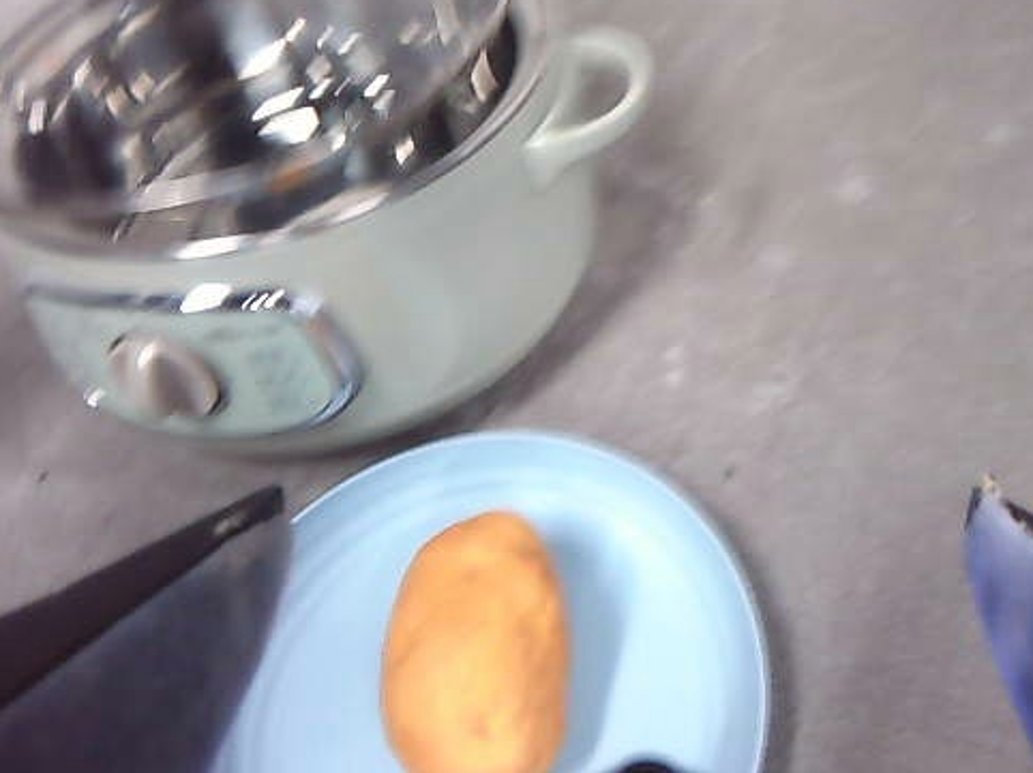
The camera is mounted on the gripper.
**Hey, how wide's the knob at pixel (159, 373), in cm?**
Around 3.9 cm

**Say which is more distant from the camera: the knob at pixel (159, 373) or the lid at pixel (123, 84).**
The lid

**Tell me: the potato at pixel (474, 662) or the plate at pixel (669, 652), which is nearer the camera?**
The potato

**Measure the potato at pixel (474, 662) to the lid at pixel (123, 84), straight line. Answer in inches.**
Around 12.1 in

